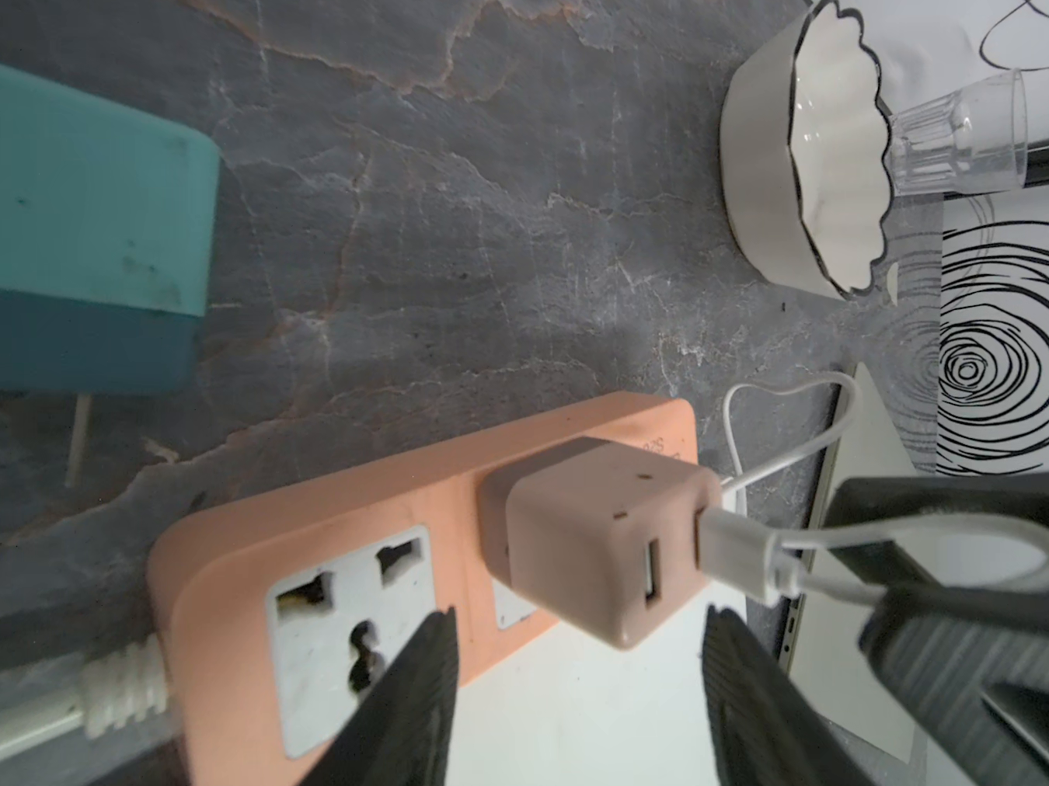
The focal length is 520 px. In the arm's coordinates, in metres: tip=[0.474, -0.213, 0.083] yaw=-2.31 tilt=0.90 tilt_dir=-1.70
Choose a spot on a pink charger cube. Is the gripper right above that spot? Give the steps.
Pink charger cube: pixel (604, 536)
Where the gripper would land: (452, 563)
Gap right in the picture: about 0.006 m
Gap up in the picture: about 0.016 m
Picture right, in the arm's axes = (cos(yaw), sin(yaw)) = (cos(-2.31), sin(-2.31)) = (-0.674, -0.739)
Picture up, in the arm's axes = (-sin(yaw), cos(yaw)) = (0.739, -0.674)
Move = gap right * picture right + gap up * picture up = 0.006 * (-0.674, -0.739) + 0.016 * (0.739, -0.674) = (0.008, -0.015) m
Target = tip + move = (0.474, -0.213) + (0.008, -0.015) = (0.482, -0.228) m
Distance to move = sqrt(0.008^2 + (-0.015)^2) = 0.017 m
Lined up (within 0.02 m)? 0.017 < 0.02, so yes
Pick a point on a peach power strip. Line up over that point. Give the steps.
Peach power strip: pixel (213, 575)
Where the gripper would land: (452, 563)
Gap right in the picture: about -0.047 m
Gap up in the picture: about 0.011 m (as if seen from straight overhead; perspective puts the point's pixel below the landing spot)
Picture right, in the arm's axes = (cos(yaw), sin(yaw)) = (cos(-2.31), sin(-2.31)) = (-0.674, -0.739)
Picture up, in the arm's axes = (-sin(yaw), cos(yaw)) = (0.739, -0.674)
Move = gap right * picture right + gap up * picture up = -0.047 * (-0.674, -0.739) + 0.011 * (0.739, -0.674) = (0.040, 0.027) m
Target = tip + move = (0.474, -0.213) + (0.040, 0.027) = (0.514, -0.186) m
Distance to move = sqrt(0.040^2 + 0.027^2) = 0.048 m
Already lined up (within 0.02 m)? 0.048 >= 0.02, so no
